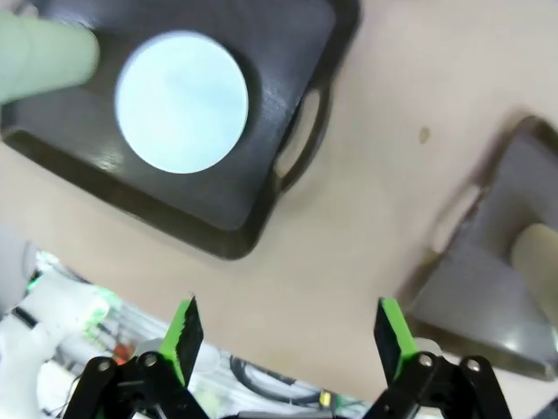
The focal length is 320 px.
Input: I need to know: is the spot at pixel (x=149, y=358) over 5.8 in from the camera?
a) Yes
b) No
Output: b
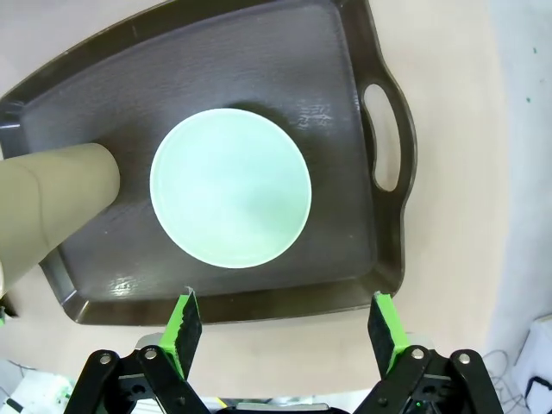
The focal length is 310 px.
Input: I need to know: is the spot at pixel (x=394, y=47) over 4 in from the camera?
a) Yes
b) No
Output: a
